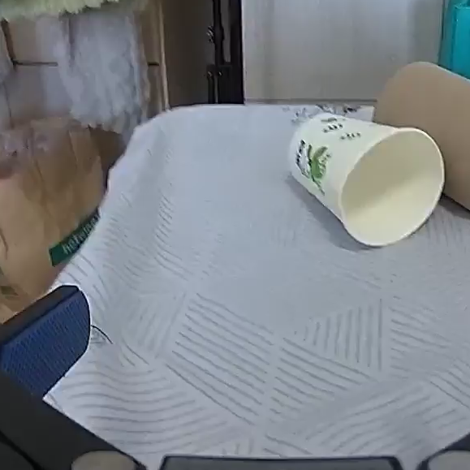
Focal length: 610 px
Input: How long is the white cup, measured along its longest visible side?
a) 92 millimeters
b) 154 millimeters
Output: a) 92 millimeters
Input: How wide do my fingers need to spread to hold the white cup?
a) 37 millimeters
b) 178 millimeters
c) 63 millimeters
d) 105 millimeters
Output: c) 63 millimeters
